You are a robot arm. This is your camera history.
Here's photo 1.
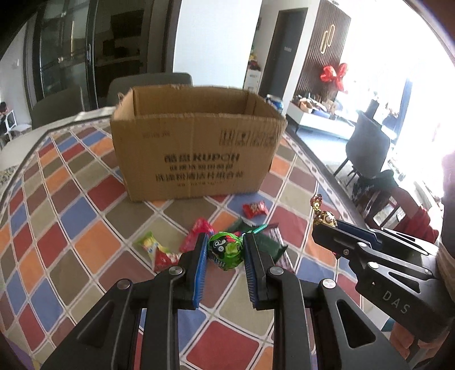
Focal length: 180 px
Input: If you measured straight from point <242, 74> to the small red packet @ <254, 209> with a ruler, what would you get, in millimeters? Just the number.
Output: 1387
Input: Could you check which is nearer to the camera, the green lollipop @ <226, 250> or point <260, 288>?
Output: point <260, 288>
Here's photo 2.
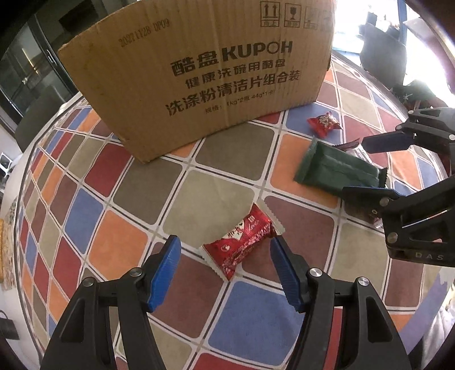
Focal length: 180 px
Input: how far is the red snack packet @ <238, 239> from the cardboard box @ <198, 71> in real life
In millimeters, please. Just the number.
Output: 125
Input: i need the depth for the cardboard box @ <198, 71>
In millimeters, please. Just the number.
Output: 106
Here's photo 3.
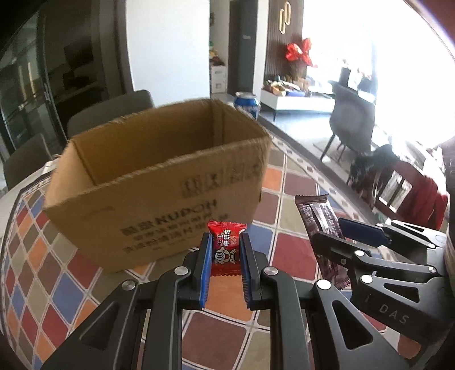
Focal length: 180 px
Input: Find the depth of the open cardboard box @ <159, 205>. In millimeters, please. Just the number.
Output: 145
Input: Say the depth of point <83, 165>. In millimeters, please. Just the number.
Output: 203
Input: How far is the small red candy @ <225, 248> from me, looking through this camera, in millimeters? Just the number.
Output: 109
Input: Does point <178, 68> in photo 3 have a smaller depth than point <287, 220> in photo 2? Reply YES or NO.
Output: NO
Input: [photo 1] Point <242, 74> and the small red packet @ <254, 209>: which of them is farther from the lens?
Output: point <242, 74>
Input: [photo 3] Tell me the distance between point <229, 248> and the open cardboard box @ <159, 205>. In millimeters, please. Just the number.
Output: 75
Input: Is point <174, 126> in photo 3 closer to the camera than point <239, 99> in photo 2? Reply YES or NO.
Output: NO
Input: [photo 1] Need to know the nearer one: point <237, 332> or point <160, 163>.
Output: point <237, 332>
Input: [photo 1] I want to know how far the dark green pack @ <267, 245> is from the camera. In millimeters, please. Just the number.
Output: 233
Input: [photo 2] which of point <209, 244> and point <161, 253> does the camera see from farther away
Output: point <209, 244>
